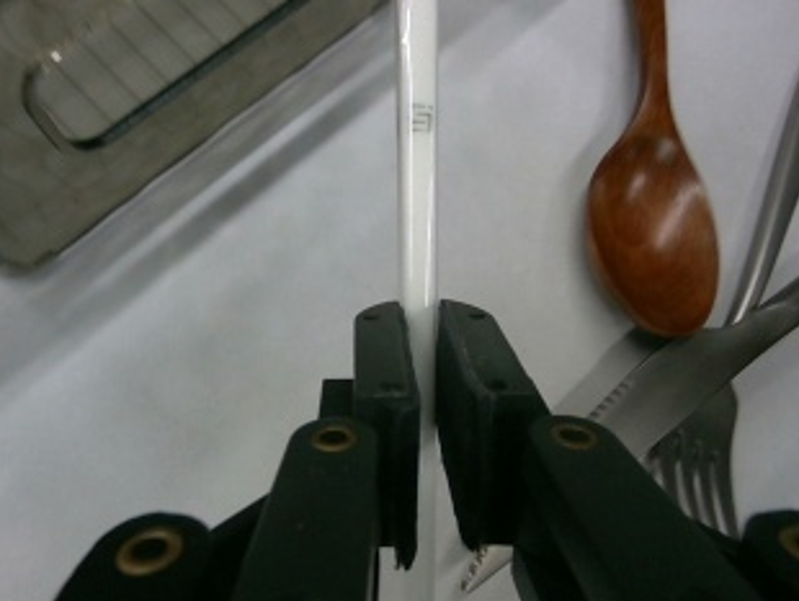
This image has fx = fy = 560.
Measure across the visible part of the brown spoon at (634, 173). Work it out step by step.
Physical size ~ 3.1 cm
Edge pixels: (592, 183), (690, 161)
Size in the image = sqrt((690 - 592)**2 + (183 - 161)**2) = 100 px
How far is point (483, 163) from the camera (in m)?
0.175
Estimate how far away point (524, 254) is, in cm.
17.0
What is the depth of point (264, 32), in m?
0.142
